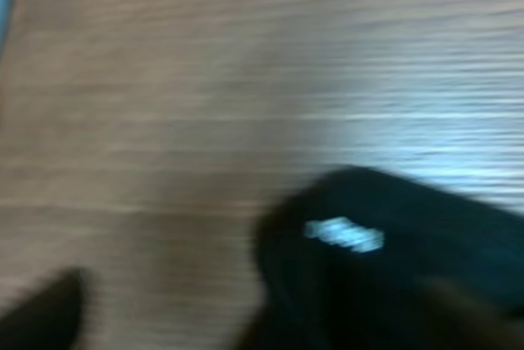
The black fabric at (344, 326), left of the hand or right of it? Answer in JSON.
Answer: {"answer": "right"}
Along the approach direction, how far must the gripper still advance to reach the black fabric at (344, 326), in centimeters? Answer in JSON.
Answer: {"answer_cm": 5.9}
